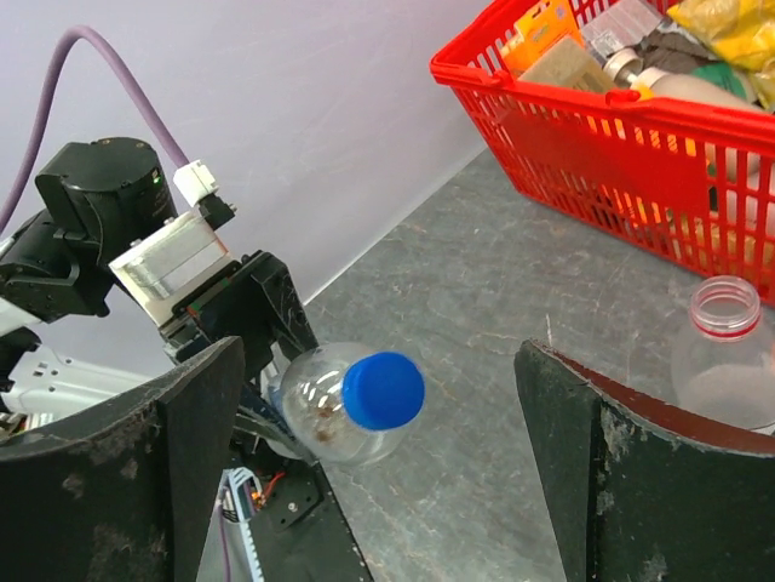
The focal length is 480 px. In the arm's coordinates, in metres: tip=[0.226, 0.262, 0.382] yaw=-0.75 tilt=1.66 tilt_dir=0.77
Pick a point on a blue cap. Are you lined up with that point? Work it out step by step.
Blue cap: at (382, 392)
Where the gripper would land if lowered straight down: below the picture
Gap right in the picture ≈ -0.018 m
Gap up in the picture ≈ 0.009 m
Picture right, in the arm's axes = (cos(yaw), sin(yaw)) = (cos(-0.75), sin(-0.75)) = (0.732, -0.682)
Picture up, in the arm's axes = (-sin(yaw), cos(yaw)) = (0.682, 0.732)
Move = gap right · picture right + gap up · picture up = -0.018 · (0.732, -0.682) + 0.009 · (0.682, 0.732) = (-0.007, 0.019) m
New position = tip + move = (0.226, 0.262) + (-0.007, 0.019) = (0.219, 0.281) m
Length of the move = √((-0.007)² + 0.019²) = 0.02025 m
Lined up (within 0.02 m)? 0.02025 ≥ 0.02, so no
